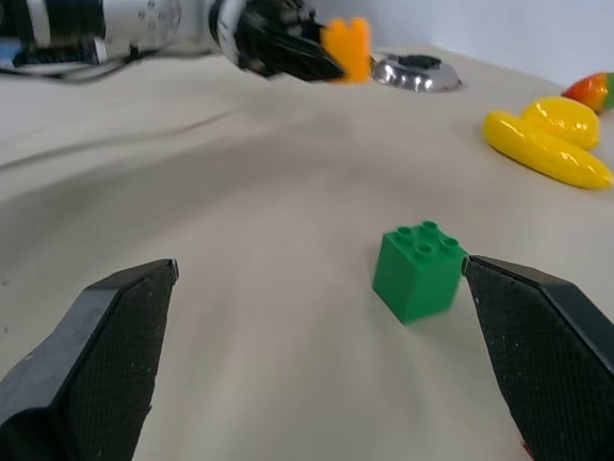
Question: Camera-to-pixel (420, 418) range (cm)? Tell me briefly.
Answer: That's 17 cm.

Question: Estimate how far from the lens pixel (198, 173) is. (in cm) Tell me briefly.
Answer: Roughly 34 cm.

Question: Could you estimate how far pixel (505, 181) is from the camera (cm)? Tell me briefly.
Answer: It's roughly 36 cm from the lens.

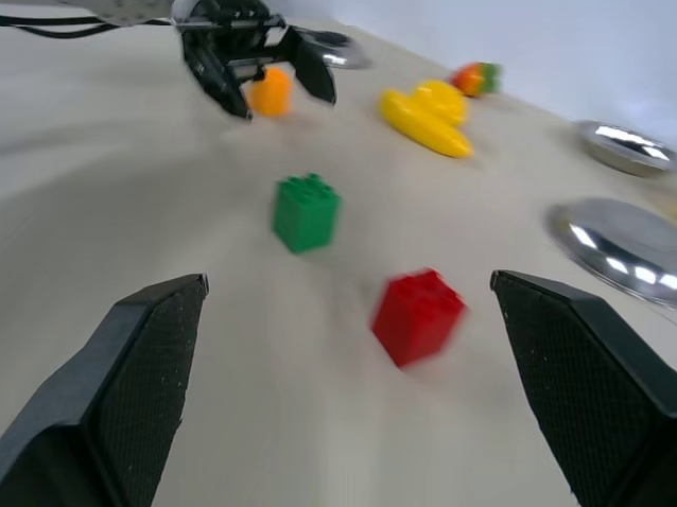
Question: Camera-to-pixel (137, 418) range (cm)? Tell me briefly.
Answer: That's 7 cm.

Question: Estimate how far from the lens pixel (306, 282) is. (in cm) Tell me briefly.
Answer: Roughly 26 cm.

Question: Could you estimate how far pixel (419, 355) is from the camera (cm)? Tell me briefly.
Answer: It's roughly 22 cm from the lens.

